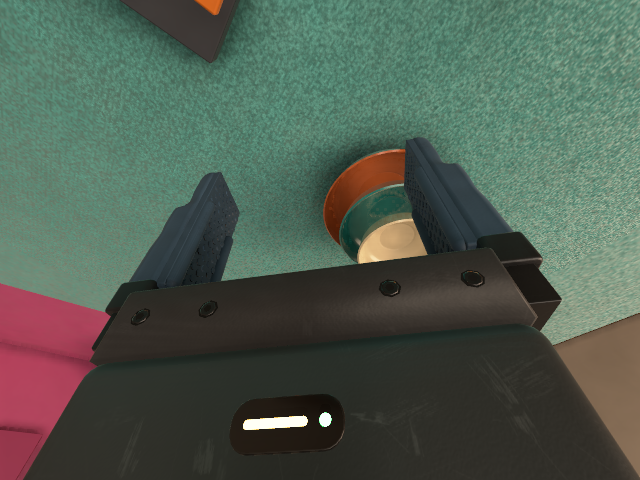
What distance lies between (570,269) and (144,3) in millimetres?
805

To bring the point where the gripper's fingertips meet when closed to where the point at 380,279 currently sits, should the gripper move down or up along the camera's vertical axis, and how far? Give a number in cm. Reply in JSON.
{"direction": "down", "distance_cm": 4.2}

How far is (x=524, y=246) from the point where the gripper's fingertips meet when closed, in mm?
101

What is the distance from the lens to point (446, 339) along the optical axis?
0.05 m

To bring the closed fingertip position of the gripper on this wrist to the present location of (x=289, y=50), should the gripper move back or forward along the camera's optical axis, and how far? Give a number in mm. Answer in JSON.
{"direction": "forward", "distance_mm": 158}

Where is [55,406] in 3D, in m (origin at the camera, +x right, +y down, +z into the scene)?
(-1.035, 0.652, 1.082)

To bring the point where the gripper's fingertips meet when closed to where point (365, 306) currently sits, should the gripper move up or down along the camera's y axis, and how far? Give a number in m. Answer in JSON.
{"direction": "down", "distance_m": 0.047}

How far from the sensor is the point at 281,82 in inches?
12.99

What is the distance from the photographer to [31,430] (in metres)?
1.01

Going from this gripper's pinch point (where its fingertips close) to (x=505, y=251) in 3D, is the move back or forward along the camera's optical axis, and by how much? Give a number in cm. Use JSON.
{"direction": "back", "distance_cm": 7.6}

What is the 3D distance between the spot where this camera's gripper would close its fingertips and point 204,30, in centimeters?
24.3

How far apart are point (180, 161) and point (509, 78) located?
0.44 metres

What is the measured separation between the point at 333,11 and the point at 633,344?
10.138 feet

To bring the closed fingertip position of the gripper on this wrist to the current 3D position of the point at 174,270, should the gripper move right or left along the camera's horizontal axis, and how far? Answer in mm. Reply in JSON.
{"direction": "left", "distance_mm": 47}

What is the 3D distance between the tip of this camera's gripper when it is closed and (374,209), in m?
0.25

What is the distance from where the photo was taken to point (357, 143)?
382mm

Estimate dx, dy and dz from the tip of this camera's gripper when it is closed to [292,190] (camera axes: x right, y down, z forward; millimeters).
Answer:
(-40, -45, 283)

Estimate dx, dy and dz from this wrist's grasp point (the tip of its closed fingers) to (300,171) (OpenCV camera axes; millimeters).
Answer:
(-26, -69, 260)

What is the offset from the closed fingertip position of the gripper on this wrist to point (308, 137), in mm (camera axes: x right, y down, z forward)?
(-13, -106, 226)

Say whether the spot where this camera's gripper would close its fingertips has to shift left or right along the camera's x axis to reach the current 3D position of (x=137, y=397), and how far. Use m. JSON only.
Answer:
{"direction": "left", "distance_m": 0.032}
